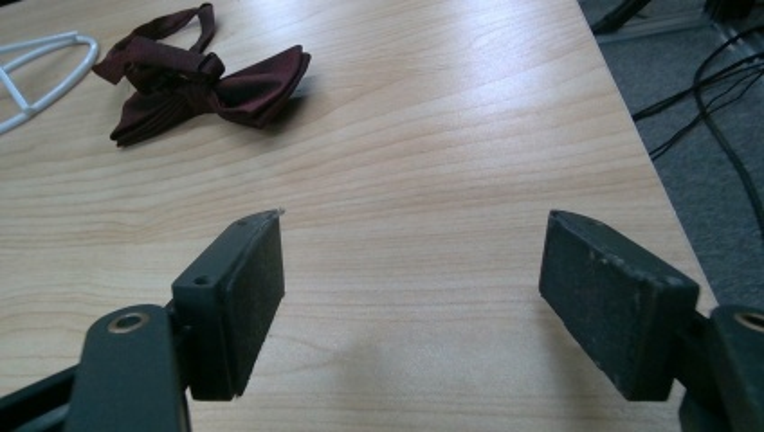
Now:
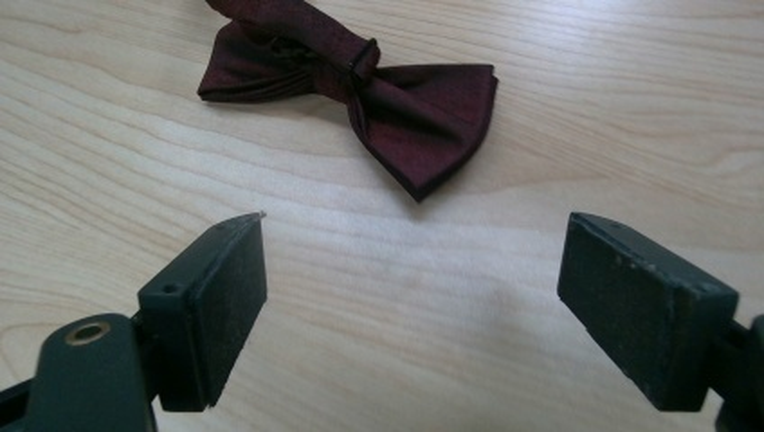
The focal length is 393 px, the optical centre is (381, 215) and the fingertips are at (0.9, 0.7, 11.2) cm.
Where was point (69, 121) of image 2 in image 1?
[21, 197]
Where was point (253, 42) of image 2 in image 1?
[145, 95]
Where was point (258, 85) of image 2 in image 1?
[150, 115]
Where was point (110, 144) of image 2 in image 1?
[51, 197]
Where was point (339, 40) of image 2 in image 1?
[187, 57]
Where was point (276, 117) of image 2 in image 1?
[171, 137]
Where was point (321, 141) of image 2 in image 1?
[203, 137]
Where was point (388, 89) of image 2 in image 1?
[232, 79]
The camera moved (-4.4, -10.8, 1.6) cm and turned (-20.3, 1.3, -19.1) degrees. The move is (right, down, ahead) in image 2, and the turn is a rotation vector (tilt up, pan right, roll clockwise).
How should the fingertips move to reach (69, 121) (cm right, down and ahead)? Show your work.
Same point in image 1: (21, 197)
Lens distortion: small
Corrected for the turn = (21, 197) rotated by (20.3, -1.3, 19.1) degrees = (4, -97)
Disparity in y = -97 - 121 = -218 px
Pixels from centre = -97 - 215 = -312 px
Depth = (focal length * move down - pixels from centre * move ahead) / disparity = (393 * (-10.8) - (-312) * 1.6) / (-218) = (-4244.4 - (-499.2)) / (-218) = -3745.2 / (-218) = 17.2 cm
Right of the camera ~ -13.8 cm
Down from the camera ~ -4.2 cm
Offset = (right, down, depth) - fingertips = (-13.8, -4.2, 17.2) - (0.9, 0.7, 11.2) = (-14.7, -4.9, 6.0) cm
If I closed now, would that point be between the fingertips? no
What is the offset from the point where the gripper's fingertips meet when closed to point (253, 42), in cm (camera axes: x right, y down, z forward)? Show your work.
Same point in image 1: (145, 95)
Lens distortion: small
Corrected for the turn = (145, 95) rotated by (20.3, -1.3, 19.1) degrees = (165, -186)
Disparity in y = -186 - 42 = -228 px
Pixels from centre = -186 - 215 = -401 px
Depth = (focal length * move down - pixels from centre * move ahead) / disparity = (393 * (-10.8) - (-401) * 1.6) / (-228) = (-4244.4 - (-641.6)) / (-228) = -3602.8 / (-228) = 15.8 cm
Right of the camera = (x - centre x) * depth / focal length = (253 - 381) * 15.8 / 393 = -5.1 cm
Down from the camera = (y - centre y) * depth / focal length = (42 - 215) * 15.8 / 393 = -7.0 cm
Offset = (right, down, depth) - fingertips = (-5.1, -7.0, 15.8) - (0.9, 0.7, 11.2) = (-6.0, -7.7, 4.6) cm
If I closed now, would that point be between the fingertips? no
